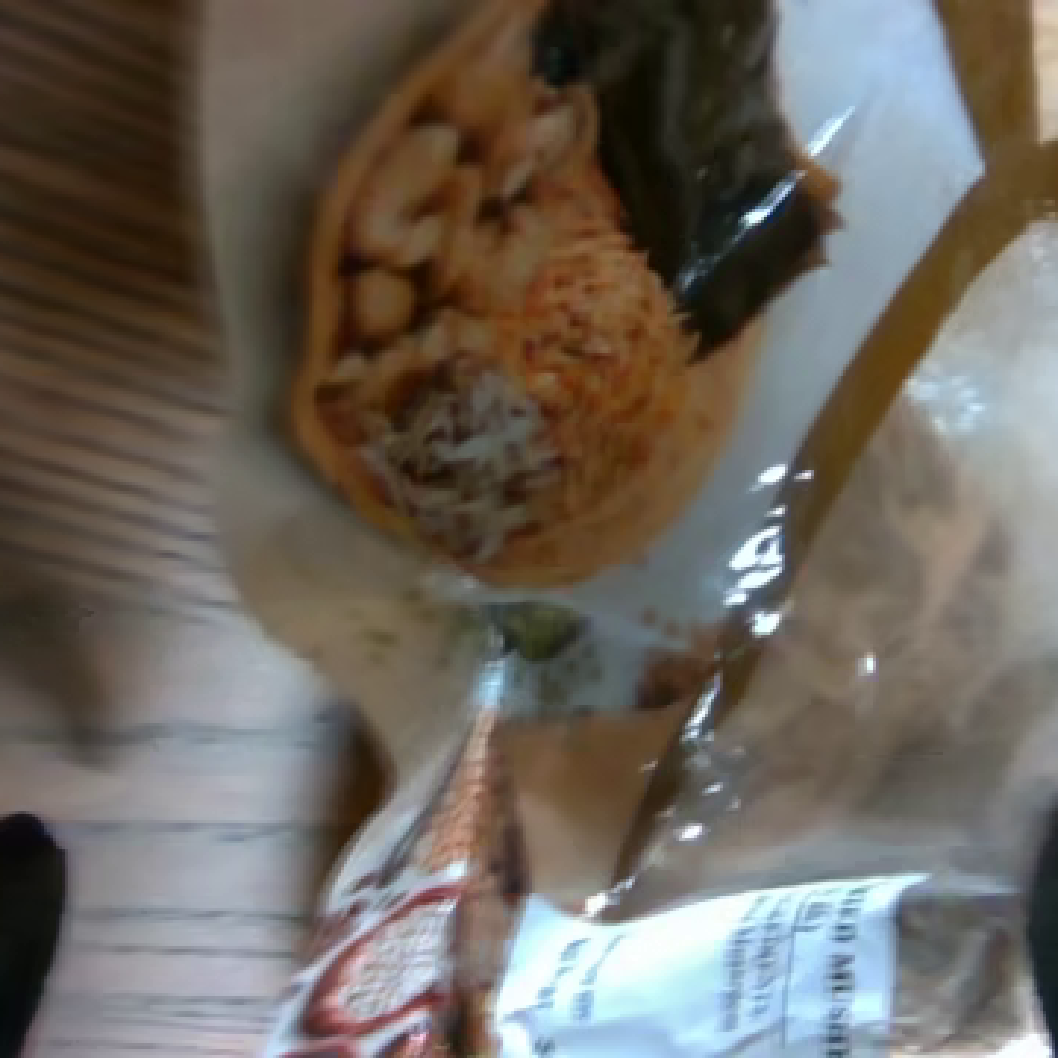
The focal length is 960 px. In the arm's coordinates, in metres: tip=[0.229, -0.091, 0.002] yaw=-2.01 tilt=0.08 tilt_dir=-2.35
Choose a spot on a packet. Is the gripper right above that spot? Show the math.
Packet: at (1018, 556)
Spot straight below the gripper: (519, 869)
Error right in the picture ≈ 0.050 m
Error up in the picture ≈ 0.029 m
Picture right, in the arm's axes = (cos(yaw), sin(yaw)) = (cos(-2.01), sin(-2.01)) = (-0.425, -0.905)
Picture up, in the arm's axes = (-sin(yaw), cos(yaw)) = (0.905, -0.425)
Move = error right * picture right + error up * picture up = 0.050 * (-0.425, -0.905) + 0.029 * (0.905, -0.425) = (0.005, -0.058) m
New position = tip + move = (0.229, -0.091) + (0.005, -0.058) = (0.234, -0.149) m
Distance to move = sqrt(0.005^2 + (-0.058)^2) = 0.058 m
Lined up (within 0.02 m)? 0.058 >= 0.02, so no
